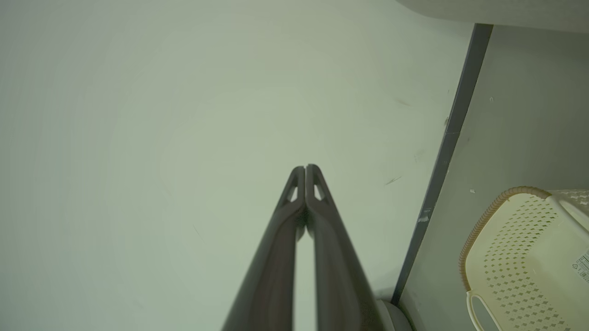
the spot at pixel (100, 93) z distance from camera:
18.0 in.
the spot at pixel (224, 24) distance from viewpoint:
16.6 in.
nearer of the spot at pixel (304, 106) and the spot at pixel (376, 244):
The spot at pixel (304, 106).
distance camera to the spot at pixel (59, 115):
18.5 in.
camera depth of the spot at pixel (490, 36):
18.1 in.
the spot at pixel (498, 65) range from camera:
17.9 in.
